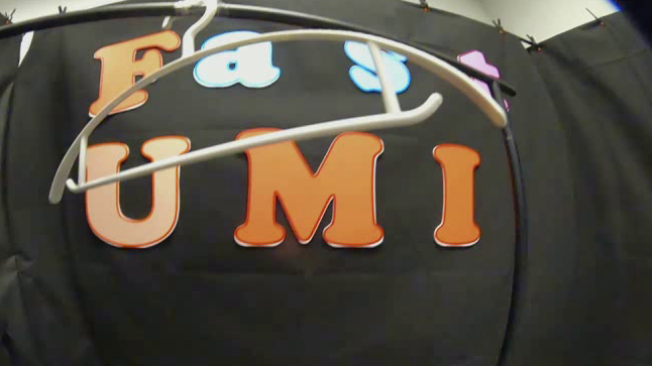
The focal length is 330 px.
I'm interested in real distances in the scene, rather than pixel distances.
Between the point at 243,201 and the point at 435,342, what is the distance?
0.732 meters

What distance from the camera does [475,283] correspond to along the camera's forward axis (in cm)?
90.0

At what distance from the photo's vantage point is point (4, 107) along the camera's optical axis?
23.66 inches

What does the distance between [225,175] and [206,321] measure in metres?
0.460

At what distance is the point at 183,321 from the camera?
2.407ft

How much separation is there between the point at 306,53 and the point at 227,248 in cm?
70.8

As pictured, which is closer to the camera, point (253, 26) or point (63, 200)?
point (63, 200)

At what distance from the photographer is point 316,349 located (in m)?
0.764

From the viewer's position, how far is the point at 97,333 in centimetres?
66.4

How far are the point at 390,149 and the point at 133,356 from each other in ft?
3.360

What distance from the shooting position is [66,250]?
0.697m

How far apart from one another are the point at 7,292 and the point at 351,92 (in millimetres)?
1229

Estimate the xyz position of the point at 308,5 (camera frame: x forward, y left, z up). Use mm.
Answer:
(988, 1, 712)

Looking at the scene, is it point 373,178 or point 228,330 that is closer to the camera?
point 228,330

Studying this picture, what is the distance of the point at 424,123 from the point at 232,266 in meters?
0.751

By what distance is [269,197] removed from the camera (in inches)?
33.91

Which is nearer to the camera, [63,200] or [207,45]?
[63,200]

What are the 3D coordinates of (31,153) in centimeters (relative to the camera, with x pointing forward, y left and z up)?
(66.4, 83.9, 15.4)

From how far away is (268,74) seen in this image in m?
0.920

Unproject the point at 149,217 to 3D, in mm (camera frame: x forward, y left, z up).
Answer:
(778, 475, -96)

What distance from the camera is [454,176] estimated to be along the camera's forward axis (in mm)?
966
